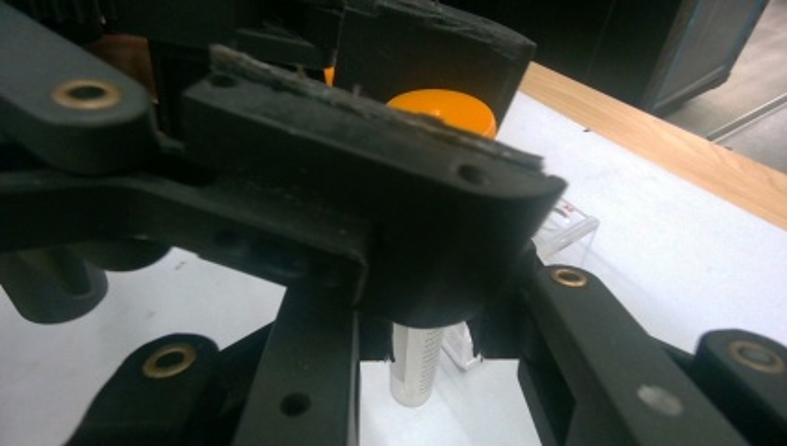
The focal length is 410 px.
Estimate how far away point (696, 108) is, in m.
1.643
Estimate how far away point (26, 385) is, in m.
0.227
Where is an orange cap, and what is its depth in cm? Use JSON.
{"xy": [451, 106], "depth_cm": 8.0}
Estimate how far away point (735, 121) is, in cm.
156.9
